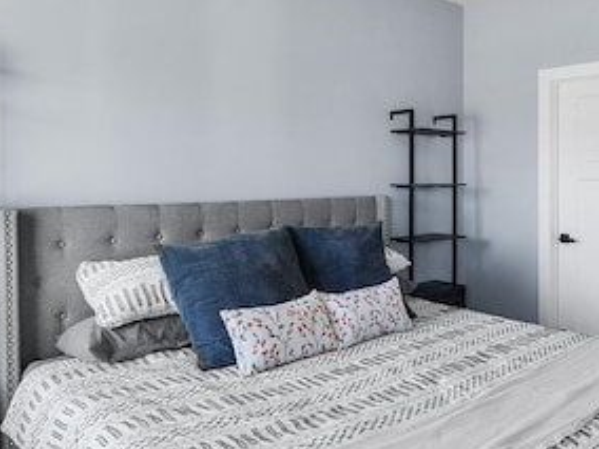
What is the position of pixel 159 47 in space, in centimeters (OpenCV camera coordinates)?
(-65, -86, 302)

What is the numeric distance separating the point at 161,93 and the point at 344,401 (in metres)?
1.81

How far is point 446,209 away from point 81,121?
101 inches

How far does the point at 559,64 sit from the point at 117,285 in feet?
9.80

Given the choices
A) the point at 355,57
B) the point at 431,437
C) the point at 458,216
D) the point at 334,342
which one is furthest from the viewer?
the point at 458,216

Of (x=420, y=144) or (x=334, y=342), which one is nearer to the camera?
(x=334, y=342)

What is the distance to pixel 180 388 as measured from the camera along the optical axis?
85.1 inches

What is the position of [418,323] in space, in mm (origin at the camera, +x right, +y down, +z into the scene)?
(589, 476, 2887)

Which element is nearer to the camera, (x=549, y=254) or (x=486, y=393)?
(x=486, y=393)

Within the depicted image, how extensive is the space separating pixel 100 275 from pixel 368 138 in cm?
187

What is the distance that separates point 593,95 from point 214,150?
2430mm

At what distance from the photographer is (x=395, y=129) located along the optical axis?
3987mm

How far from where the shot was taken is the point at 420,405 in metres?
1.86

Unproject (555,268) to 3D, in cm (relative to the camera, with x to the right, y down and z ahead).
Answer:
(178, 31, 393)

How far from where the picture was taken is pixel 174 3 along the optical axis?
10.0 ft

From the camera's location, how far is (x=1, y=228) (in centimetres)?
263

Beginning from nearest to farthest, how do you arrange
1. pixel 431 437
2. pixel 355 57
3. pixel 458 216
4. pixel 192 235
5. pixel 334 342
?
pixel 431 437
pixel 334 342
pixel 192 235
pixel 355 57
pixel 458 216

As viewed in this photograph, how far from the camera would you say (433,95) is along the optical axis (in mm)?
4210

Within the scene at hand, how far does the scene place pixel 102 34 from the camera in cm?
288

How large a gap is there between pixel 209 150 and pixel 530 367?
75.8 inches

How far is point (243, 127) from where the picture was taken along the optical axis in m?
3.32

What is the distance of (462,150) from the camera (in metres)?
4.42
